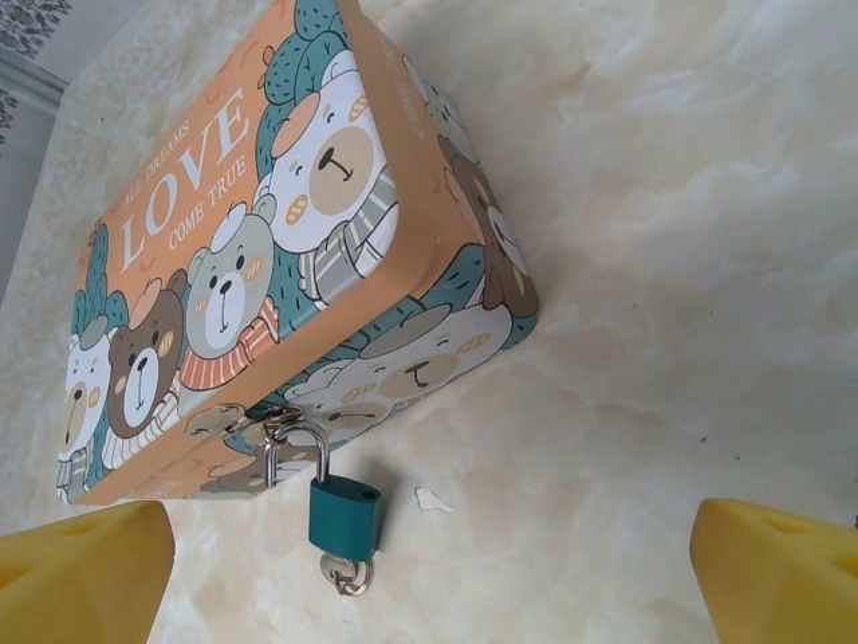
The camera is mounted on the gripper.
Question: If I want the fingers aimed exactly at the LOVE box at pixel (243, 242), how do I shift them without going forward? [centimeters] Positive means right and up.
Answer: (-5.4, 2.9)

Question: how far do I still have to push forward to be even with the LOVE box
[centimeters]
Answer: 7.8

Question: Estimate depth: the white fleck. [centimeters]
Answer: 17.6

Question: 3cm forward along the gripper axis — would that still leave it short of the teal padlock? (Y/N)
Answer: Y.

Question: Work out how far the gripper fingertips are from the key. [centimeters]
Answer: 11.4

